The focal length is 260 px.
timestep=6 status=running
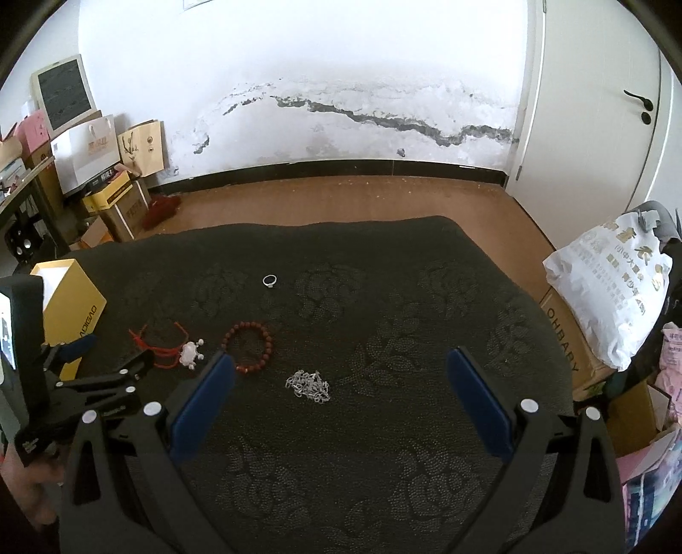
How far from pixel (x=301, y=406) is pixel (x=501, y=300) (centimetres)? Around 29.5 cm, point to point.
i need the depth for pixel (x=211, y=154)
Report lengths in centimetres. 135.3 cm or so.
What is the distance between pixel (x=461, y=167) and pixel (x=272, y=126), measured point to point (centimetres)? Estimated: 119.0 cm.
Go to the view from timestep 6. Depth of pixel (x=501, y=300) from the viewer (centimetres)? Close to 32.0 cm.
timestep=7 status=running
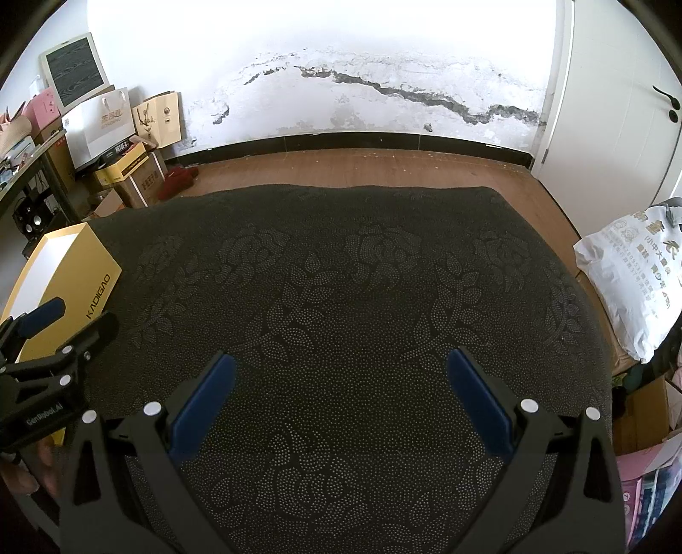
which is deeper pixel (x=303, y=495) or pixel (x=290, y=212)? Pixel (x=290, y=212) is the farther one.
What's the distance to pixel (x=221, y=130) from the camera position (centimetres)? Pixel (x=221, y=130) sits about 130.5 cm away.
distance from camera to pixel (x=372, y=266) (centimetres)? Depth: 29.3 cm.
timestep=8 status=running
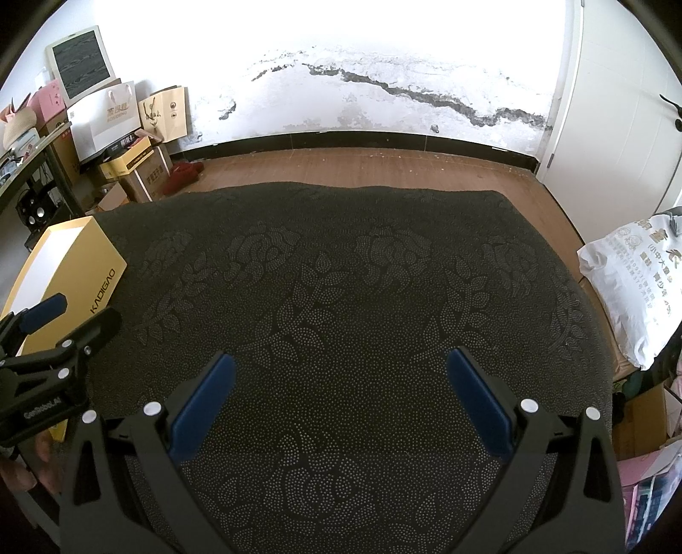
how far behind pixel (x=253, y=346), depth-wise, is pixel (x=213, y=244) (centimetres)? Roughly 8.9 cm farther from the camera.
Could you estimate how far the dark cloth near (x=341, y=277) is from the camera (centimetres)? About 28.7 cm.
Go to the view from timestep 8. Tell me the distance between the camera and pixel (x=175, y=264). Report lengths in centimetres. 30.9 cm.
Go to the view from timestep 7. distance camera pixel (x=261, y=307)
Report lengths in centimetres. Depth: 26.6 cm.
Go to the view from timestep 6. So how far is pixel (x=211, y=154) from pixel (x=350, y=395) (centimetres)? Roughly 165.3 cm.
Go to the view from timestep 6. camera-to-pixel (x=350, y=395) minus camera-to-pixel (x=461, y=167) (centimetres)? Estimated -120.0 cm.
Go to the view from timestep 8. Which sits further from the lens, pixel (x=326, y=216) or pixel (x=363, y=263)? Pixel (x=326, y=216), by depth.
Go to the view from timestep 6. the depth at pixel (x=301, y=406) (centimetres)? Estimated at 23.8 cm.
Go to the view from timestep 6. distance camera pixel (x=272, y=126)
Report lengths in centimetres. Estimated at 127.4 cm.
